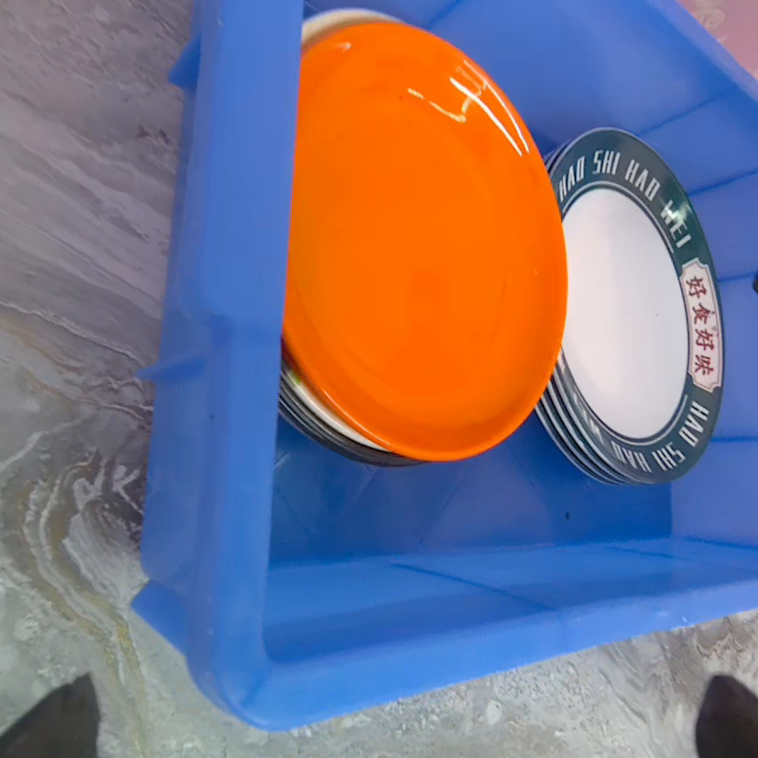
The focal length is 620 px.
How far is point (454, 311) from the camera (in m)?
0.253
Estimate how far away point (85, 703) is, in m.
0.093
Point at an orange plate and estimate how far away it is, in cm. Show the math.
Pixel: (425, 247)
Opposite edges: (415, 457), (443, 42)
Span in pixels = √((443 - 415)² + (457 - 42)²) = 416 px
Physical span ≈ 15.0 cm
Depth = focal length × physical span / span in pixels = 620 × 15.0 / 416 = 22.4 cm
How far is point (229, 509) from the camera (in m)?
0.123
